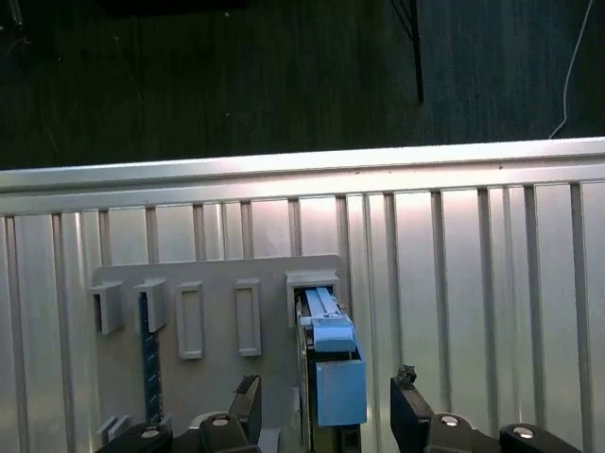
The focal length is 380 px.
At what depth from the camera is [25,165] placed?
1123 millimetres

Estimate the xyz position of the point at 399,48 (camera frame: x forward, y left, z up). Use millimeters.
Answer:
(1136, -296, 558)

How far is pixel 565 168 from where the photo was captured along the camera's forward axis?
0.312 m

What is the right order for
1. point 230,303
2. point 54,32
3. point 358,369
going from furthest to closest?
point 54,32 > point 230,303 > point 358,369

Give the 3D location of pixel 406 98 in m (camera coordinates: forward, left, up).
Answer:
(1.134, -0.317, 0.403)

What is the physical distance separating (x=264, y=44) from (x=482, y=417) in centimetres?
112.2

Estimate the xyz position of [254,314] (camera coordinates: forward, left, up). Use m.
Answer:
(0.295, 0.038, -0.066)

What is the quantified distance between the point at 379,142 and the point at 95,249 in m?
0.957

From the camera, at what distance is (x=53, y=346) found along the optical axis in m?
0.308

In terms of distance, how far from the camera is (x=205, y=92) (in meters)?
1.123

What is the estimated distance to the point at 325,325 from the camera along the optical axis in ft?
0.536

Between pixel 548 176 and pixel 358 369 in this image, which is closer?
pixel 358 369

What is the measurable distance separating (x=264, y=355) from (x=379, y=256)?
4.89 inches

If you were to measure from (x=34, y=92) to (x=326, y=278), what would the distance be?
127.1cm

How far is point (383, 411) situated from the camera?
312mm

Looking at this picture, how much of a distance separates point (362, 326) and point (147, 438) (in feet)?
0.757

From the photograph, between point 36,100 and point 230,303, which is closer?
point 230,303

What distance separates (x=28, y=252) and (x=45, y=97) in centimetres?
106.9

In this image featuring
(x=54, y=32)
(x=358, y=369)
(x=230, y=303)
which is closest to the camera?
(x=358, y=369)

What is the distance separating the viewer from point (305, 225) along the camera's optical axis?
1.020ft

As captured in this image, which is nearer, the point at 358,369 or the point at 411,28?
the point at 358,369

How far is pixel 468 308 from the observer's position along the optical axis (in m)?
0.313

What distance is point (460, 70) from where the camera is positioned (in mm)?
1142
